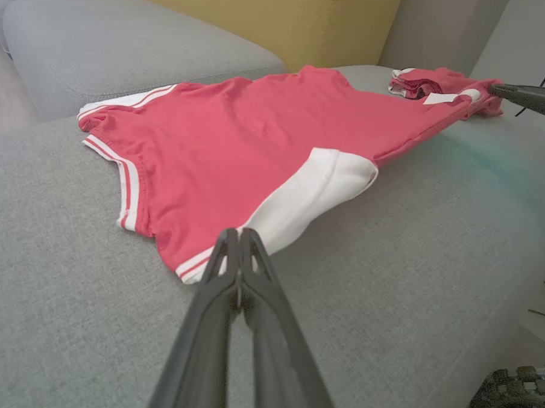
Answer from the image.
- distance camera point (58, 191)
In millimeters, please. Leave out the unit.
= 239
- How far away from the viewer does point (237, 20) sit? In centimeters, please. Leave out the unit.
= 92.6
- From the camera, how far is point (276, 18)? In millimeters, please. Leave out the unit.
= 817
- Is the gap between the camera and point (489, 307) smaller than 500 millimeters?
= yes
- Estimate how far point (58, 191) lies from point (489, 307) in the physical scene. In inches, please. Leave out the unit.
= 15.1
